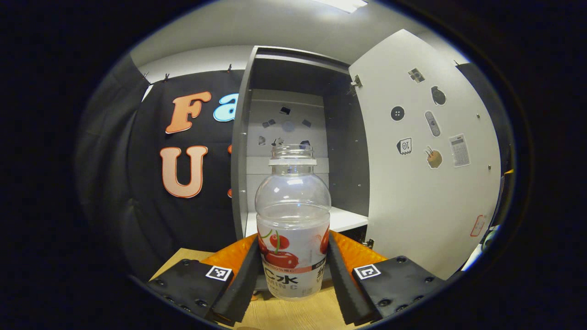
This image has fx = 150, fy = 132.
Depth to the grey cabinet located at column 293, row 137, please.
62 cm

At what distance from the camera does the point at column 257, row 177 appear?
56 cm

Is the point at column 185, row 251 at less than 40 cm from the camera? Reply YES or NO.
NO

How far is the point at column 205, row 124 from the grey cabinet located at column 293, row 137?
51 cm

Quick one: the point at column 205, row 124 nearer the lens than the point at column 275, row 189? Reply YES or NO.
NO

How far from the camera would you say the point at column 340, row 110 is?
53 cm

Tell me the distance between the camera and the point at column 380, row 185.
33 cm

